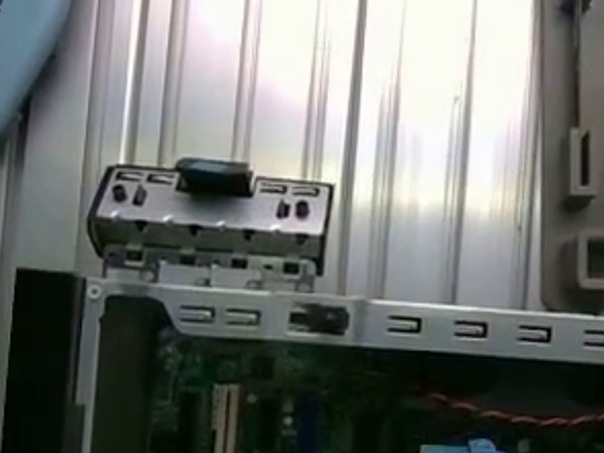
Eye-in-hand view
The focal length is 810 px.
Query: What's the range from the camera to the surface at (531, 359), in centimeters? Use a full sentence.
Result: From the viewpoint of this photo, the surface at (531, 359) is 26.7 centimeters away.
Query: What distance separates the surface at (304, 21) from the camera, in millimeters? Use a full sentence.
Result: The camera sees the surface at (304, 21) at a depth of 470 millimeters.
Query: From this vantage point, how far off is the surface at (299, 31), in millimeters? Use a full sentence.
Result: The surface at (299, 31) sits 470 millimeters from the camera.
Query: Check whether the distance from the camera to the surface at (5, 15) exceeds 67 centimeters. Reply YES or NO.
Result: NO
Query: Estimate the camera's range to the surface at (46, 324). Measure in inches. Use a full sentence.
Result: The range from the camera to the surface at (46, 324) is 11.0 inches.
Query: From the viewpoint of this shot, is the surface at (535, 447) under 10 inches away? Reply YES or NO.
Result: NO
